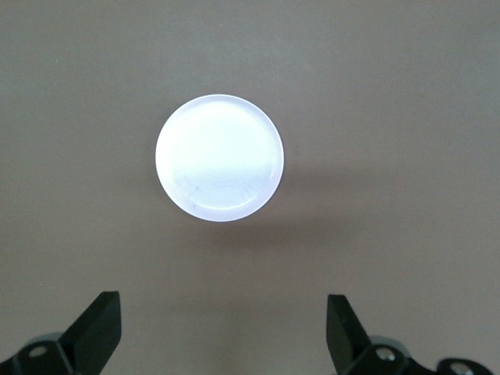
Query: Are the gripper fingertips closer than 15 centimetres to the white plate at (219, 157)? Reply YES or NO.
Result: NO
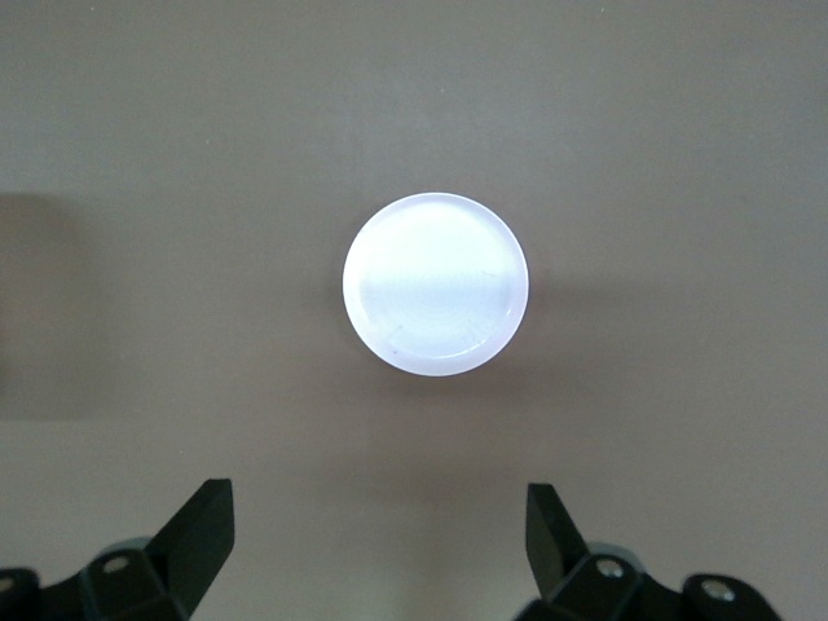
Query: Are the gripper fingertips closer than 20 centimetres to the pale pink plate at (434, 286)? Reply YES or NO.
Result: NO
